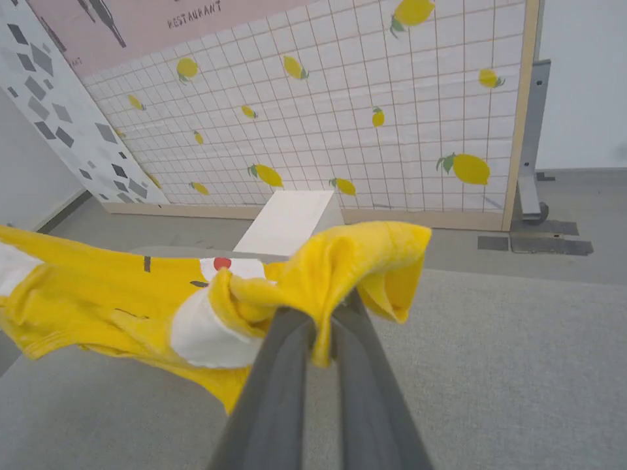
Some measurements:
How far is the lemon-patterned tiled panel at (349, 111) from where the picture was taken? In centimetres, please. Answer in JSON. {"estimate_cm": 78.1}
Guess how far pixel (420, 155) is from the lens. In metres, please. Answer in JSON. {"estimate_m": 0.795}
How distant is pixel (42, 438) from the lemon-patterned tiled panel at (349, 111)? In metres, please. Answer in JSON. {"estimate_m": 0.804}
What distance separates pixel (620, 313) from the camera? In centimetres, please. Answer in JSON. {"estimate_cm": 31.3}
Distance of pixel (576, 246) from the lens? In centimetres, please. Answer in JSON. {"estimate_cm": 77.0}
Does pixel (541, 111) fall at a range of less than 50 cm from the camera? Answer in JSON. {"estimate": false}
